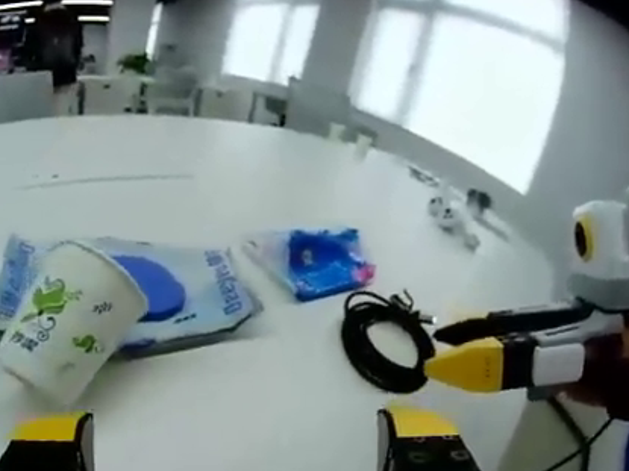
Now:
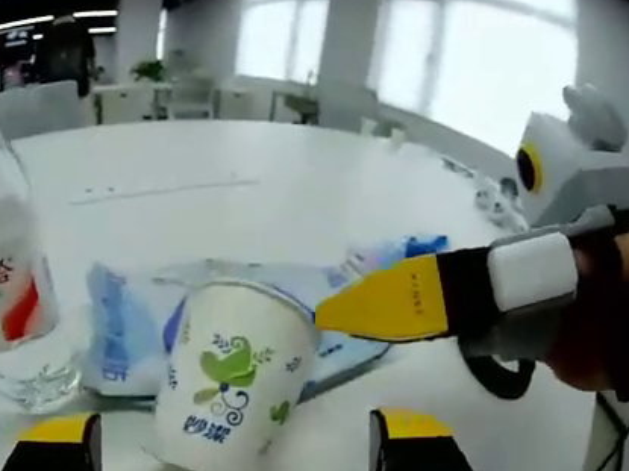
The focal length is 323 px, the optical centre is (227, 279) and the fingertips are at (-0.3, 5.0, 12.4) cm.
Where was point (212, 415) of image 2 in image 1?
[28, 331]
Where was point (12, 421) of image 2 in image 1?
out of view
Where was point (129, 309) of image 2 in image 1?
[30, 270]
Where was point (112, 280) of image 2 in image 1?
[24, 248]
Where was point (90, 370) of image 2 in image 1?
out of view
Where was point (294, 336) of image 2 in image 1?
[113, 289]
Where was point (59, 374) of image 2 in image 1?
out of view
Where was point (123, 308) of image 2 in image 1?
[26, 269]
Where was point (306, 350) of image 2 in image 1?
[123, 301]
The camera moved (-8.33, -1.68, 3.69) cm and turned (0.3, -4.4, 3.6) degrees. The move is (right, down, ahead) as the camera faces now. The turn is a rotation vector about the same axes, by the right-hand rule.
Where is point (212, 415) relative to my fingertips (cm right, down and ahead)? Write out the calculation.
In image 1: (28, 331)
Lens distortion: too large to triangulate
Estimated depth ≈ 11.3 cm
Right of the camera ≈ -0.5 cm
Down from the camera ≈ 5.1 cm
Offset = (right, down, depth) - fingertips = (-0.5, 5.1, 11.3) - (-0.3, 5.0, 12.4) = (-0.2, 0.1, -1.1) cm
Between the fingers? yes
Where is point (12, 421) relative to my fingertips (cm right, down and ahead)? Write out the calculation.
In image 1: out of view, so can't triangulate
Estimated depth ≈ 14.5 cm
Right of the camera ≈ -12.6 cm
Down from the camera ≈ 8.4 cm
Offset = (right, down, depth) - fingertips = (-12.6, 8.4, 14.5) - (-0.3, 5.0, 12.4) = (-12.3, 3.4, 2.1) cm
Between the fingers? no
